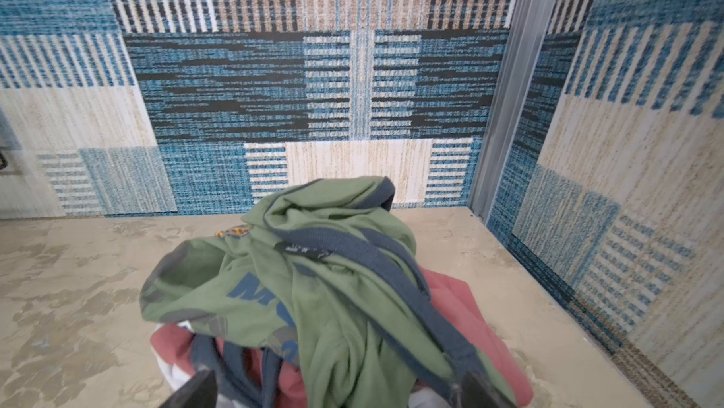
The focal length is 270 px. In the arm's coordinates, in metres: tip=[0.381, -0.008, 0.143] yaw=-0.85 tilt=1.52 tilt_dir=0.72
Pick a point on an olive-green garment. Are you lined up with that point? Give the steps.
Olive-green garment: pixel (324, 289)
Spot straight below the gripper: below the picture
Offset right in the picture ~ -0.008 m
Offset up in the picture ~ 0.079 m
Picture right, in the arm's axes = (cos(yaw), sin(yaw)) = (cos(-0.85), sin(-0.85)) = (0.660, -0.751)
Picture up, in the arm's axes = (-sin(yaw), cos(yaw)) = (0.751, 0.660)
Move = offset right * picture right + offset up * picture up = -0.008 * (0.660, -0.751) + 0.079 * (0.751, 0.660) = (0.054, 0.058) m
Goal = tip + move = (0.381, -0.008) + (0.054, 0.058) = (0.435, 0.050) m
Length of the move = sqrt(0.054**2 + 0.058**2) = 0.079 m
Lined up (within 0.02 m)? 0.079 >= 0.02, so no
